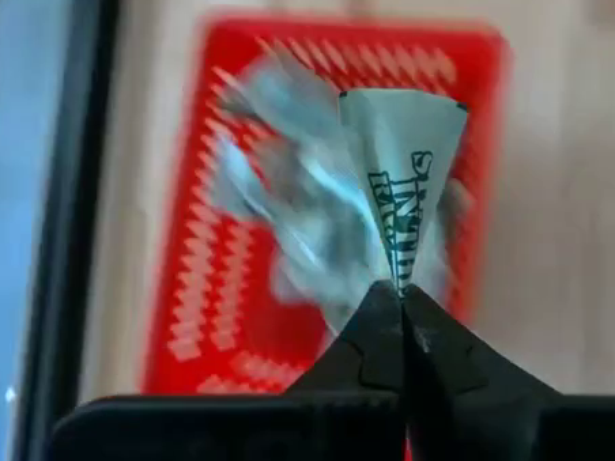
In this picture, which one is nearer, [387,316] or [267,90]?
[387,316]

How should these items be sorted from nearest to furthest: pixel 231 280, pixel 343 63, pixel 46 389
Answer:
pixel 343 63
pixel 231 280
pixel 46 389

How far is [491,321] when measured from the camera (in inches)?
7.16

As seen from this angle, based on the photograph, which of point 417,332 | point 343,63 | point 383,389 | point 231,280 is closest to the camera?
point 383,389

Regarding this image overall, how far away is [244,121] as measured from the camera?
0.18 meters

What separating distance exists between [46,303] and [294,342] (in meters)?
0.14

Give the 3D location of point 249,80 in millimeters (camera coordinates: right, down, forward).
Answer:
(-22, -58, 174)

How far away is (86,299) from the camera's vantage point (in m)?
0.26

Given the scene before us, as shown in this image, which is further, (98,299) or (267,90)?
(98,299)

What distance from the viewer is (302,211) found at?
0.18m

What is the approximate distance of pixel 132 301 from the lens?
0.24m

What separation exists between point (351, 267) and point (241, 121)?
2.86 inches

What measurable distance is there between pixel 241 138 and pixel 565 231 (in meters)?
0.14

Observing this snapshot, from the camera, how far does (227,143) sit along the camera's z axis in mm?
183

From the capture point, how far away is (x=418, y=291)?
100 millimetres

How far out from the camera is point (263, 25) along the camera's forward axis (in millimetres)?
164

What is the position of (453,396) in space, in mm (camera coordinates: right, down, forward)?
(21, 23, 60)

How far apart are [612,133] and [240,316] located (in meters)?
0.18

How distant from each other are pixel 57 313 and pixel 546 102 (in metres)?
0.26

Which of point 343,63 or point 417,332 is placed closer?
point 417,332

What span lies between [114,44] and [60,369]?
0.586ft

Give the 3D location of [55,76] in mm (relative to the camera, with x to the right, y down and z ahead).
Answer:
(-138, -85, 261)

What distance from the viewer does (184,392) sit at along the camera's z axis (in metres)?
0.19
